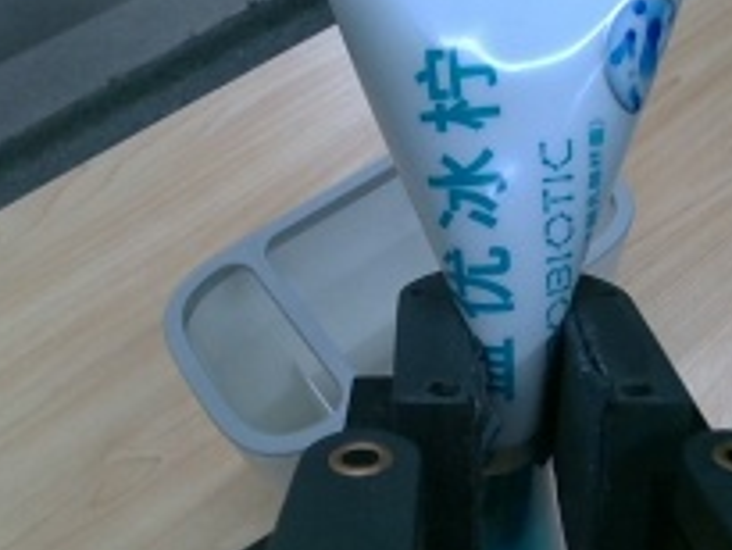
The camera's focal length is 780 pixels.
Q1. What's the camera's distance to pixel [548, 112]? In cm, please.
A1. approx. 7.5 centimeters

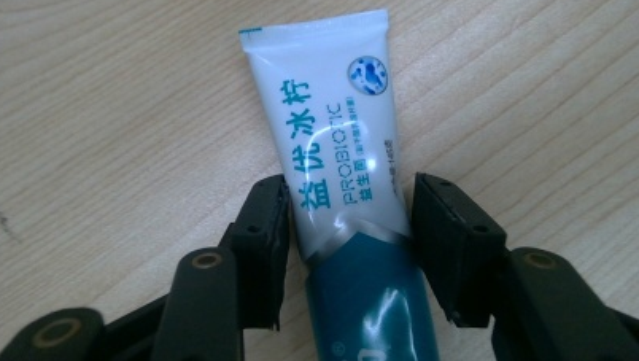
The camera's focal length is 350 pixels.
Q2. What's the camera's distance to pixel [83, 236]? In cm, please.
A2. approx. 11.6 centimeters

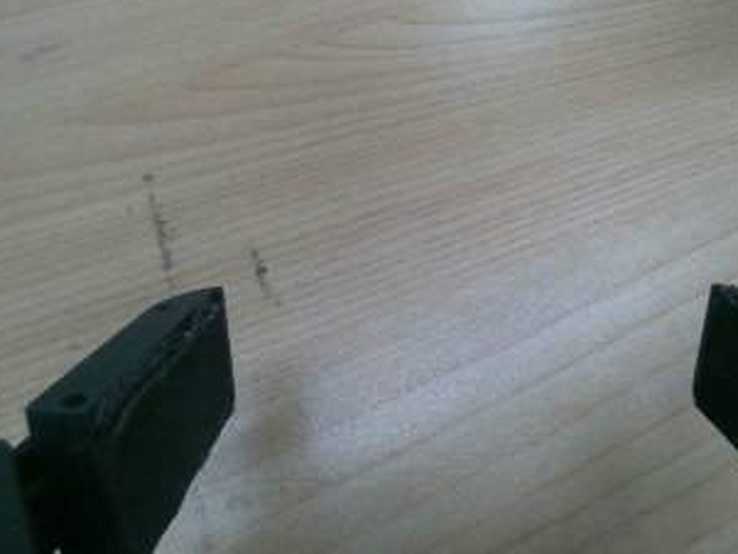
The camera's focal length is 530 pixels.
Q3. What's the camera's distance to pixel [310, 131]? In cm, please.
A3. approx. 14.7 centimeters

